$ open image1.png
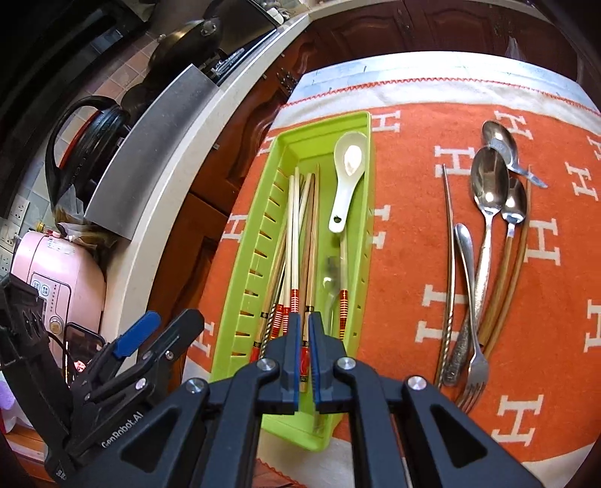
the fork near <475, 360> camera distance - 4 in
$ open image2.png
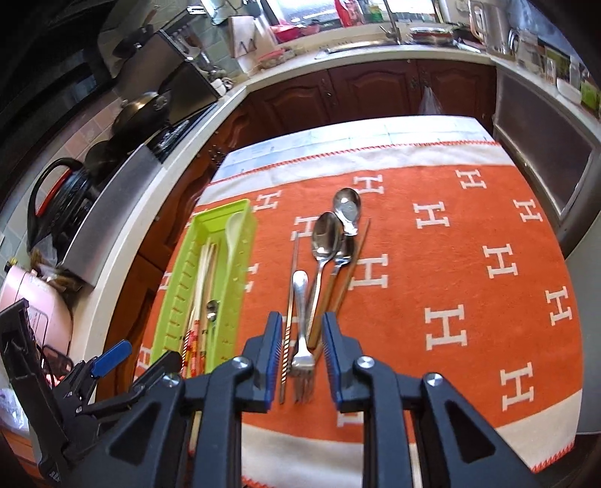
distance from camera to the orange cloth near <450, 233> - 10 in
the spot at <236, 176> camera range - 19 in
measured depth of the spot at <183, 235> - 17 in
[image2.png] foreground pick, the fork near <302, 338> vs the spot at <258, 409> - the spot at <258, 409>
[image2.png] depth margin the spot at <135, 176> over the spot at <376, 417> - 14 in
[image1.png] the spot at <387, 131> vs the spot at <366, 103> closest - the spot at <387, 131>
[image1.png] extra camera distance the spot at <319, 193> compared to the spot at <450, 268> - 4 in
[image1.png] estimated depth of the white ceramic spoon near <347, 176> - 8 in
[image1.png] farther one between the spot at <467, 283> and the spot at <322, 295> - the spot at <322, 295>
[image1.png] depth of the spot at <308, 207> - 9 in
